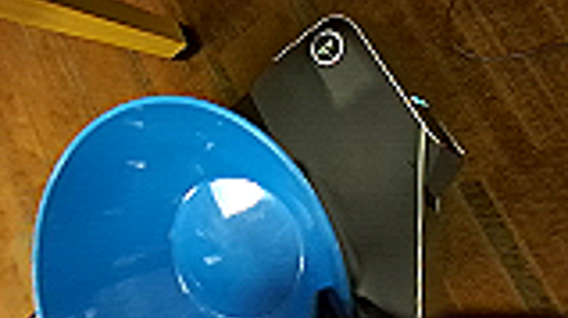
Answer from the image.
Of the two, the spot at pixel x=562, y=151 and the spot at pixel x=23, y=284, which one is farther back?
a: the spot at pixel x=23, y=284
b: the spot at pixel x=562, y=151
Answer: a
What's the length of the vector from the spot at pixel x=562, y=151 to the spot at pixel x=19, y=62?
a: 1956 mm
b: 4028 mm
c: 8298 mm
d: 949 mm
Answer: a
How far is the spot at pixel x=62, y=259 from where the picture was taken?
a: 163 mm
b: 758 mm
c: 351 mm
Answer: a
